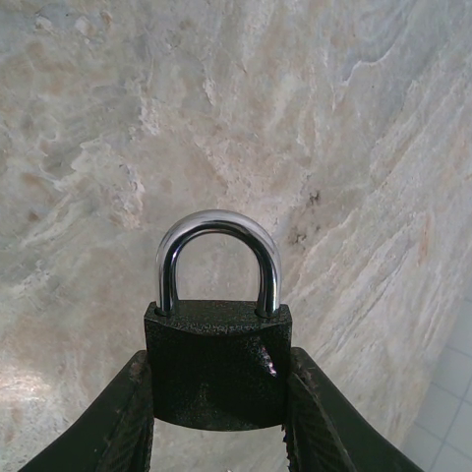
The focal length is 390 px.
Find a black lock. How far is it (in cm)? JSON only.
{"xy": [218, 354], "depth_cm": 8.6}
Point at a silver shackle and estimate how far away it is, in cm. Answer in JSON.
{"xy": [207, 221], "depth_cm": 8.9}
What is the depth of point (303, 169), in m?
0.277
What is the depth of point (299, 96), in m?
0.258
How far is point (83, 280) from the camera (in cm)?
20.1
